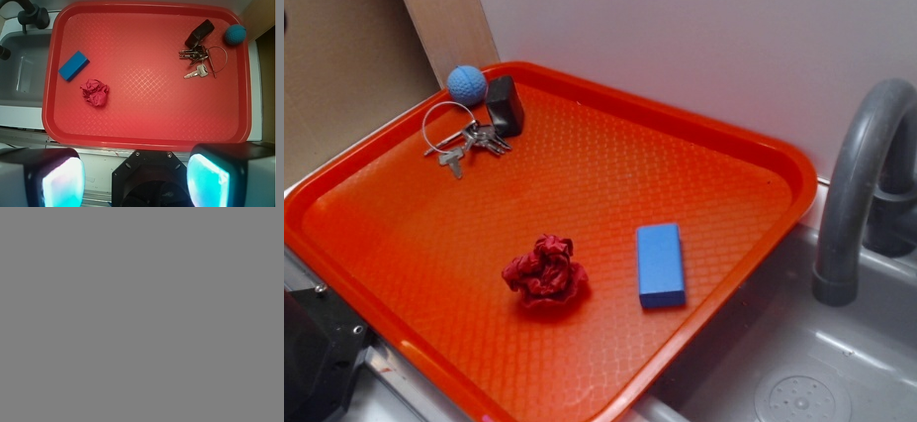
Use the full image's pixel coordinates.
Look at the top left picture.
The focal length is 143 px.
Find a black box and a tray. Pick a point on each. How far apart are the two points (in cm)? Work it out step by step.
Black box: at (200, 33), depth ≈ 25.7 cm
Tray: at (146, 140), depth ≈ 27.3 cm
Difference across the image ≈ 22.6 cm
Depth difference = 27.3 - 25.7 = 1.6 cm
Total distance = sqrt(difference across the image^2 + depth difference^2) = sqrt(22.6^2 + 1.6^2) = 22.7 cm
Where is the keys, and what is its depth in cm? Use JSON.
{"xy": [201, 71], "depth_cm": 28.3}
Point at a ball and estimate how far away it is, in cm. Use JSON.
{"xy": [235, 34], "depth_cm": 26.2}
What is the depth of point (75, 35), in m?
0.307
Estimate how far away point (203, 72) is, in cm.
28.3
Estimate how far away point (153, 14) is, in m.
0.307
